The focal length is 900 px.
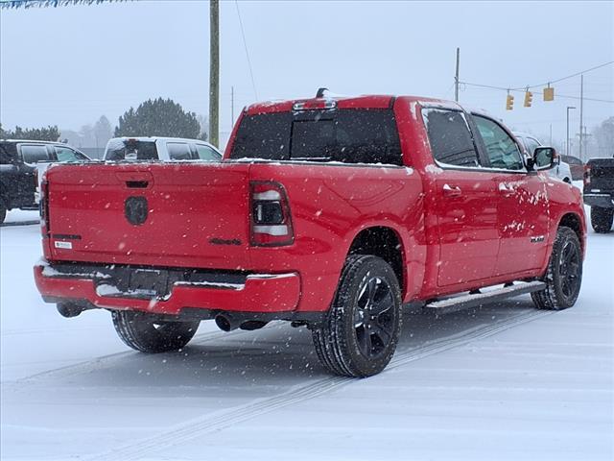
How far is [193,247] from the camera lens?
5.24 metres

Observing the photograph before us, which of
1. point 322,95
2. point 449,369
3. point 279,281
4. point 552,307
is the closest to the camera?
point 279,281

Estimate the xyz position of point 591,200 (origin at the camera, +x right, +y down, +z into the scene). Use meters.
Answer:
(5.19, -0.55, 16.50)

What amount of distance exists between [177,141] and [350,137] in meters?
12.6

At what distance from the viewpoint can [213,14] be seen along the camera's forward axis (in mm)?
25328

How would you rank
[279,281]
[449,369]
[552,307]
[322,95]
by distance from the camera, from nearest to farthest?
[279,281] → [449,369] → [322,95] → [552,307]

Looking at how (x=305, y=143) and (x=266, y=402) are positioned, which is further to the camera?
(x=305, y=143)

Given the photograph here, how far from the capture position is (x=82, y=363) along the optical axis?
6430 mm

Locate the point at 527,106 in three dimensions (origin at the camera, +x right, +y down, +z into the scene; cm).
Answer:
(1108, -625, 4550)

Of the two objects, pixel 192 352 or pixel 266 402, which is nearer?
pixel 266 402

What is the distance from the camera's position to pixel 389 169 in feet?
19.7

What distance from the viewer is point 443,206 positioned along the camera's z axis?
6.53 metres

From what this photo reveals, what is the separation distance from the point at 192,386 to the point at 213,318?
2.30 ft

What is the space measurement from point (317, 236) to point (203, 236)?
661 mm

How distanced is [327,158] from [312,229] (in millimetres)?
1777

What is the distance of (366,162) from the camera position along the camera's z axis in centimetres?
672

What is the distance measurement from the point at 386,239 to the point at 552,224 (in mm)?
2651

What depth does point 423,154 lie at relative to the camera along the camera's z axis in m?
6.47

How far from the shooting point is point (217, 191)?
510 cm

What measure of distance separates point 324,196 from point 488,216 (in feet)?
7.30

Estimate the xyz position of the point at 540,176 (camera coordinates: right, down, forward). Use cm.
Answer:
(211, -49, 815)

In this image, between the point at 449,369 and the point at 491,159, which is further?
the point at 491,159

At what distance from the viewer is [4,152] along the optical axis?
65.9 feet
